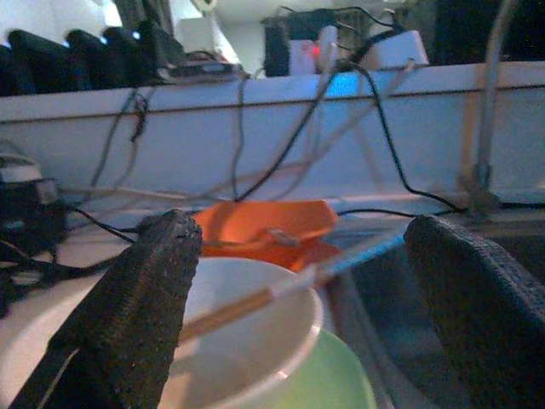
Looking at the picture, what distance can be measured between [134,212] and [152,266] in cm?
54.5

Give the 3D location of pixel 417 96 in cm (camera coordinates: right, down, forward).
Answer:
(21.6, -16.3, 52.0)

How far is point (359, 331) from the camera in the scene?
11.51 inches

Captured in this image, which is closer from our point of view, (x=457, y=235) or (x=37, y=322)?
(x=457, y=235)

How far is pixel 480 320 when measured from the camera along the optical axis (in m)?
0.069

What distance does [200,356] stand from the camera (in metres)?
0.250

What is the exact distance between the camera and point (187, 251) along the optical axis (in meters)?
0.092

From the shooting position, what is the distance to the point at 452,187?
56.9cm

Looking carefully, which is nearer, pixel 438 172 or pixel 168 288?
pixel 168 288

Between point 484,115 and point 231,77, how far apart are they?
0.369 meters

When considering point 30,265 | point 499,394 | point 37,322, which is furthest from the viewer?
point 30,265

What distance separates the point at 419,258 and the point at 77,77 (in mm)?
646

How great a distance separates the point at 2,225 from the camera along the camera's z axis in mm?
467

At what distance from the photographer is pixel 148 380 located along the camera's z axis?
6.7 centimetres

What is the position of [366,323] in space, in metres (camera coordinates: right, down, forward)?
(0.081, 0.105, 0.304)

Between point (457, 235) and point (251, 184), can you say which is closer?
point (457, 235)

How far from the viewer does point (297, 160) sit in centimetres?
55.3

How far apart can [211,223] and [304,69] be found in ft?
0.964

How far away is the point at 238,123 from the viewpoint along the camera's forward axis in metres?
0.535

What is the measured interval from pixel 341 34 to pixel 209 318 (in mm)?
467

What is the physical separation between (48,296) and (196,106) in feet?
1.036

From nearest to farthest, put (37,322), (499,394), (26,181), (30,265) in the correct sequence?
(499,394) < (37,322) < (30,265) < (26,181)

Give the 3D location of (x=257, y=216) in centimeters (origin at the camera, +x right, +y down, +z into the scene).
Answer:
(-2.3, 1.7, 47.5)
